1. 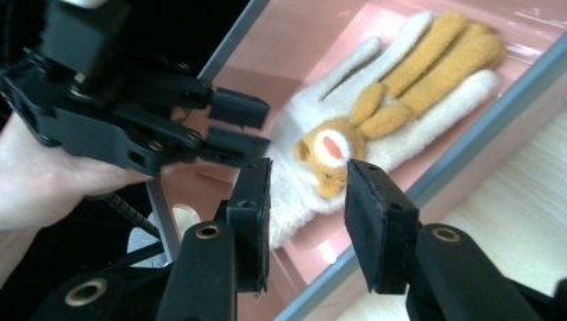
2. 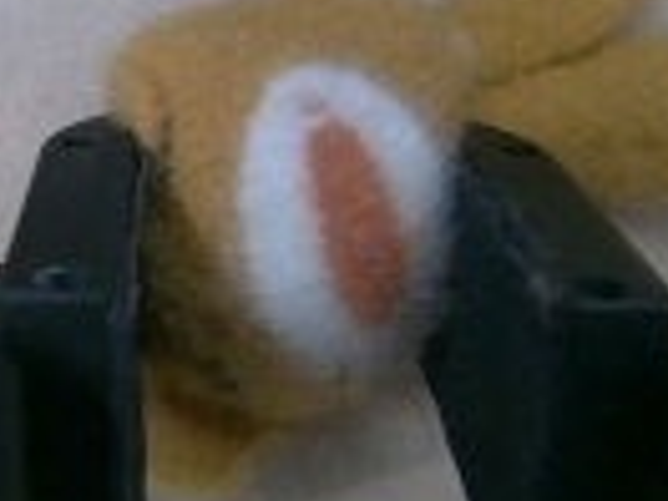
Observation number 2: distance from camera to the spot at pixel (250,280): 8.7 cm
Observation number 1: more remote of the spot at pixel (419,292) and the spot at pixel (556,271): The spot at pixel (556,271)
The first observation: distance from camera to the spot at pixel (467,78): 17.8 cm
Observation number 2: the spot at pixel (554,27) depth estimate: 11.9 cm
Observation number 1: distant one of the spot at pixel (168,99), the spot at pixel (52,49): The spot at pixel (168,99)
